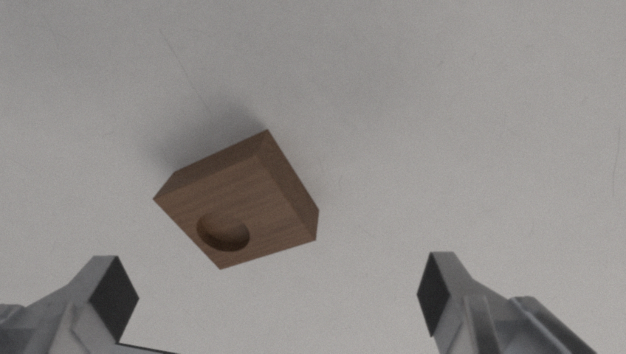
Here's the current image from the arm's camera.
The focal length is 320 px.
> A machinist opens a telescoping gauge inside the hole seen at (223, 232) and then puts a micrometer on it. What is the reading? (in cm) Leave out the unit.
2.8
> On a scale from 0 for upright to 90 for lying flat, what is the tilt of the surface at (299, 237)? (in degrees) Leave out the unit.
90
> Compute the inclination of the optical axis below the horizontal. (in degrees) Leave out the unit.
55
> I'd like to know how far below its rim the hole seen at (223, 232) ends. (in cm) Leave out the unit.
0.7
